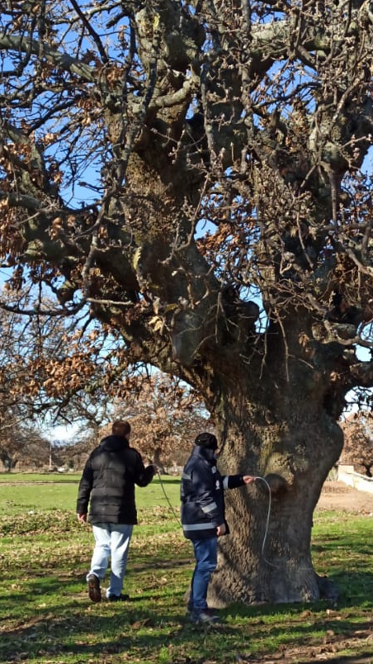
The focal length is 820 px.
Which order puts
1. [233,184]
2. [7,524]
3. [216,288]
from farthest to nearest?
[7,524]
[216,288]
[233,184]

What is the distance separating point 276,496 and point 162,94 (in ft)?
14.5

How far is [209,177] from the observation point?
7029 mm

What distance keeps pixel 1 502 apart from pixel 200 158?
22.6 m

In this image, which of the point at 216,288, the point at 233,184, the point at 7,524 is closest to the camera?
the point at 233,184

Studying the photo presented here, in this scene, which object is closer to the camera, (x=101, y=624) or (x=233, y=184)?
(x=233, y=184)

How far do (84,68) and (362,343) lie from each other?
389 centimetres

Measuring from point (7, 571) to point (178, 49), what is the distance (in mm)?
8335

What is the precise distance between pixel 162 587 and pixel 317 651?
376 centimetres

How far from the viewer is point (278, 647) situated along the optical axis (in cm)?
740

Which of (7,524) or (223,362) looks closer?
(223,362)

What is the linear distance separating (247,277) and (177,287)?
753 mm

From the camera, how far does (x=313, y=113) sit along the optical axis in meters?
8.28

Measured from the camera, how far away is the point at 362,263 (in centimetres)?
681

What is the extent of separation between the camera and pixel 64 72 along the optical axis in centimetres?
892

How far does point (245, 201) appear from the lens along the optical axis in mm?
7914

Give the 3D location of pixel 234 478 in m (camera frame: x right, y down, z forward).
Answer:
(0.52, 1.59, 8.76)

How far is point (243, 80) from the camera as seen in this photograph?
7402mm

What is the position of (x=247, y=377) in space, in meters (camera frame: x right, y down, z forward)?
(0.70, 0.52, 9.35)

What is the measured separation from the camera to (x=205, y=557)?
28.2 ft

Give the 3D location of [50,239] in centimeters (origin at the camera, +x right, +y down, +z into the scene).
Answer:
(-131, -88, 828)

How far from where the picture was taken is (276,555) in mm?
9157
